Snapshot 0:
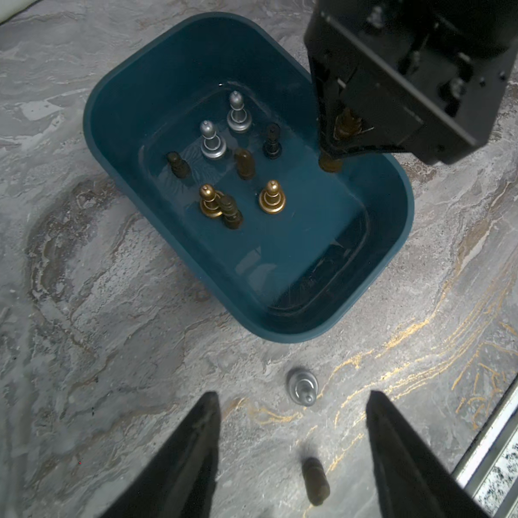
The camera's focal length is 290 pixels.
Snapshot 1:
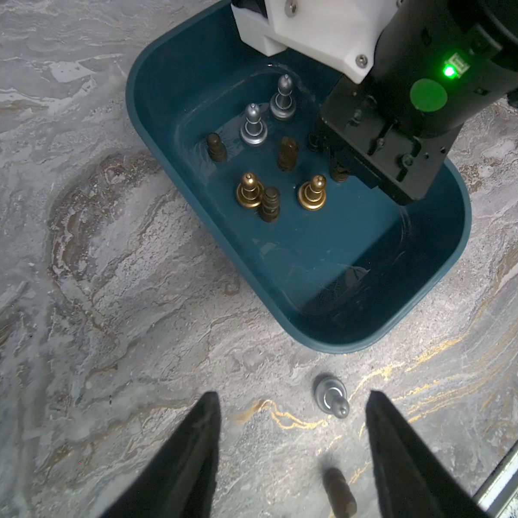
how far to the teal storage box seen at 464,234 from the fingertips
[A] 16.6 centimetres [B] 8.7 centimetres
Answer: [A] 16.6 centimetres
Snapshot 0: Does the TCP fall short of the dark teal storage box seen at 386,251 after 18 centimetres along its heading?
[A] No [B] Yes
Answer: [A] No
